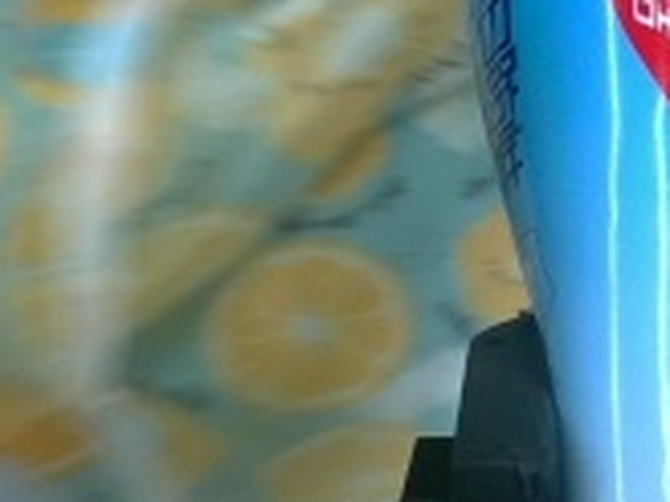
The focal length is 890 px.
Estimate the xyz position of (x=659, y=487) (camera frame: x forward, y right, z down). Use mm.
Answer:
(79, 31, 22)

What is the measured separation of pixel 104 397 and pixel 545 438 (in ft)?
0.573

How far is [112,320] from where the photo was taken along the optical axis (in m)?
0.248

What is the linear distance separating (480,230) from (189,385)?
0.294ft

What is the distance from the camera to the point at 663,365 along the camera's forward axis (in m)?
0.083

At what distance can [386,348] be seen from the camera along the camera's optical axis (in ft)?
0.780

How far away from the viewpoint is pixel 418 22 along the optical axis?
29.8cm

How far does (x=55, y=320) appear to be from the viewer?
25.0 centimetres

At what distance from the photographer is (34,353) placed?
24.5 centimetres

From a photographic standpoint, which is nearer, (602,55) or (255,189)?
(602,55)

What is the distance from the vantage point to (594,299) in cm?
8.7

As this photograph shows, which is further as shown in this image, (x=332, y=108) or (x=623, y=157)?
(x=332, y=108)

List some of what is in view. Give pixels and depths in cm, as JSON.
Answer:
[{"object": "tube", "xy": [627, 230], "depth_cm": 8.7}]

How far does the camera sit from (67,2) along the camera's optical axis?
0.313 m

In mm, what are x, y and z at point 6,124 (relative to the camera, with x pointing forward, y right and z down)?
(286, -92, -35)

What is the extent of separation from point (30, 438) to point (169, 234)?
64 millimetres

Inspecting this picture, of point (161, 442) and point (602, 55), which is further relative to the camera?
point (161, 442)
